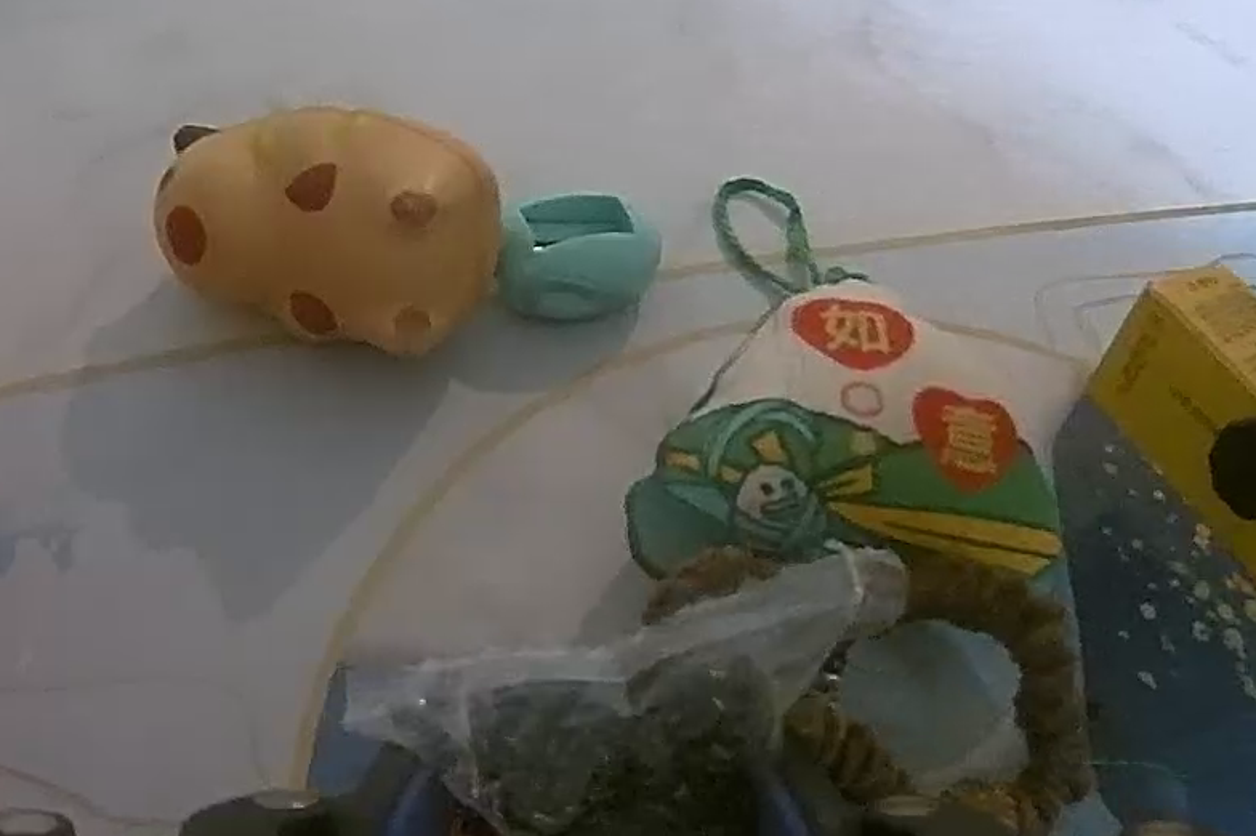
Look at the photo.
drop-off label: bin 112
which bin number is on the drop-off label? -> bin 112
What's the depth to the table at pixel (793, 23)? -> Looks like 36.4 cm.
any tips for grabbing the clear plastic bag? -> Pinch it gently by a gathered part of the plastic so it doesn't tear or spill.
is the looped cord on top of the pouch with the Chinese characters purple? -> No, it's green.
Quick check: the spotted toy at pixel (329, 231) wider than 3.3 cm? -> yes
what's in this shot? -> A pale marbled surface holds an orange-tan toy with brown spots, a small teal plastic piece, a printed pouch with Chinese characters, a brown fuzzy ring, a clear plastic bag with dark contents, and a yellow and blue box.
